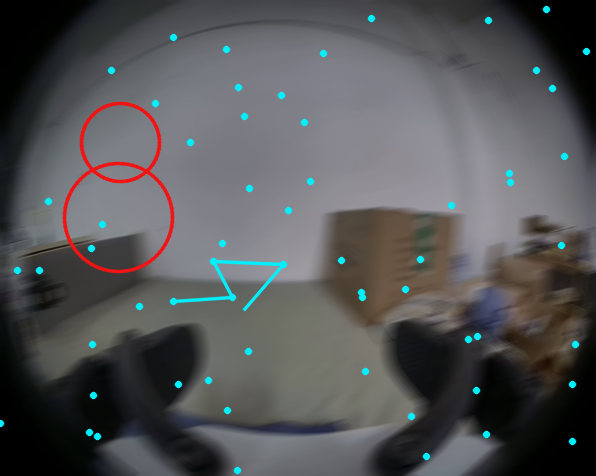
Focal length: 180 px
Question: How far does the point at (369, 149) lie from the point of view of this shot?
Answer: 118.0 cm

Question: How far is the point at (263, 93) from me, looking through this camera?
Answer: 104.7 cm

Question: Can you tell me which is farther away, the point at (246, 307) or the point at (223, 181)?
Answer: the point at (223, 181)

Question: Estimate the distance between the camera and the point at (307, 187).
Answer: 117.9 cm

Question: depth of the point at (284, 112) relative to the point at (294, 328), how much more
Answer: 42.1 cm

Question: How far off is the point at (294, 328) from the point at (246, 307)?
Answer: 29.9 cm

